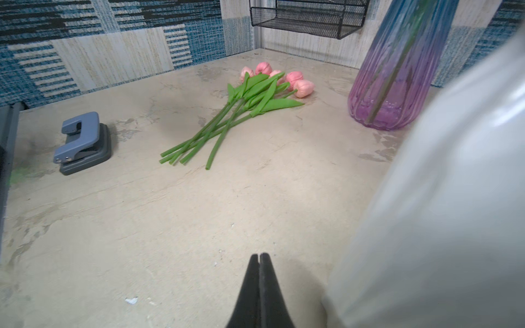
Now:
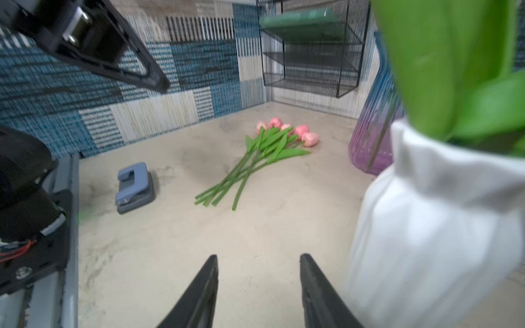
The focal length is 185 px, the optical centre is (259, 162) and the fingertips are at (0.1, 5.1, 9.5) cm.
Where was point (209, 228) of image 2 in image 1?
[176, 191]
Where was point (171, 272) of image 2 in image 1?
[123, 245]
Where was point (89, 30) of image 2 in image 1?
out of view
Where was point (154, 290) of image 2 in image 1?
[99, 268]
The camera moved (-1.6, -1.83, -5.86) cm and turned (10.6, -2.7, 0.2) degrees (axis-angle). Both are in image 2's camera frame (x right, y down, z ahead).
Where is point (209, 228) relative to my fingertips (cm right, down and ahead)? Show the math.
Same point in image 1: (176, 191)
Lens distortion: small
With the camera's turn undone = (176, 191) rotated by (-10.6, 2.7, -0.2) degrees = (183, 227)
Disparity in x = 183 - 209 = -26 px
Pixels from centre = 183 - 259 = -76 px
Depth = (focal length · move right - pixels from centre · move ahead) / disparity = (185 · (-1.6) - (-76) · (-5.86)) / (-26) = (-296 - 445.36) / (-26) = -741.36 / (-26) = 28.5 cm
Right of the camera ≈ -7.7 cm
Down from the camera ≈ 9.6 cm
From the fingertips = (right, down, depth) - fingertips = (-7.7, 9.6, 28.5) - (0.1, 5.1, 9.5) = (-7.8, 4.5, 19.0) cm
Between the fingers? no
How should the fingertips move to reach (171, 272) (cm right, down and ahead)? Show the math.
Same point in image 1: (123, 245)
Lens distortion: small
With the camera's turn undone = (123, 245) rotated by (-10.6, 2.7, -0.2) degrees = (123, 287)
Disparity in x = 123 - 171 = -48 px
Pixels from centre = 123 - 259 = -136 px
Depth = (focal length · move right - pixels from centre · move ahead) / disparity = (185 · (-1.6) - (-136) · (-5.86)) / (-48) = (-296 - 796.96) / (-48) = -1092.96 / (-48) = 22.8 cm
Right of the camera ≈ -10.8 cm
Down from the camera ≈ 12.7 cm
From the fingertips = (right, down, depth) - fingertips = (-10.8, 12.7, 22.8) - (0.1, 5.1, 9.5) = (-10.9, 7.6, 13.3) cm
Between the fingers? no
